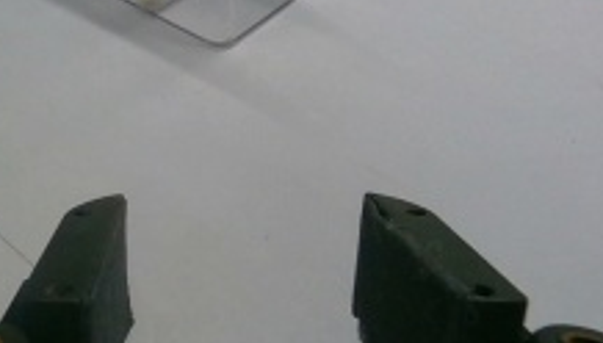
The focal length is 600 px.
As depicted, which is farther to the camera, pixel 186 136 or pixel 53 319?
pixel 186 136

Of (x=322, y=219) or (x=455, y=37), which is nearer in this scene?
(x=322, y=219)

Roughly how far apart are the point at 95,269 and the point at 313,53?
0.684 ft

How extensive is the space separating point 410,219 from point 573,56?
0.22 metres

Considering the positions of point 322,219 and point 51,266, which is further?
point 322,219

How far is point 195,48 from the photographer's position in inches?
10.49

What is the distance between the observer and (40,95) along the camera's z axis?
23.7 cm

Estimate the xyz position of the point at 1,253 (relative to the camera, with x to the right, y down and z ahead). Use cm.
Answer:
(-9.9, 2.7, 18.4)

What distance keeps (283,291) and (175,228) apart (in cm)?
4.2

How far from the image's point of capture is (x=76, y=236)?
83 millimetres

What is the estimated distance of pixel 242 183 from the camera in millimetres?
216

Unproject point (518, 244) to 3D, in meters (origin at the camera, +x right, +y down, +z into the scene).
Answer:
(0.070, 0.025, 0.213)

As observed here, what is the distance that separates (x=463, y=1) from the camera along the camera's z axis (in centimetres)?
30.9

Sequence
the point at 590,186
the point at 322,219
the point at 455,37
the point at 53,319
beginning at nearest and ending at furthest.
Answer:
the point at 53,319 < the point at 322,219 < the point at 590,186 < the point at 455,37

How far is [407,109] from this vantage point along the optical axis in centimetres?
25.3

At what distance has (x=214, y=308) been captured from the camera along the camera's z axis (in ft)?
0.59

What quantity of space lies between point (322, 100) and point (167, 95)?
0.206 feet

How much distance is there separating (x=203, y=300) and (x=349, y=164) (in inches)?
3.09

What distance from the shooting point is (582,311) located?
19.9 centimetres

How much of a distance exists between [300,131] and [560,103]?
106 millimetres

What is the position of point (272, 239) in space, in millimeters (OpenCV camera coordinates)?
(-10, 23, 202)

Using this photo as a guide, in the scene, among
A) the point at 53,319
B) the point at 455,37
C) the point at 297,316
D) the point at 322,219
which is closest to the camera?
the point at 53,319

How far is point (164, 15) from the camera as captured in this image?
0.28 m
